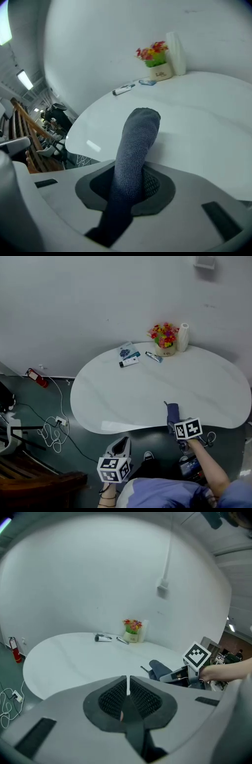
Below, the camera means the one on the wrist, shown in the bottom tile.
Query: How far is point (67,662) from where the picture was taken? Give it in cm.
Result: 27.0 centimeters
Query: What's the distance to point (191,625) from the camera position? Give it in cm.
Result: 76.5 centimeters
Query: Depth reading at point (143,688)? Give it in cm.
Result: 7.3 centimeters
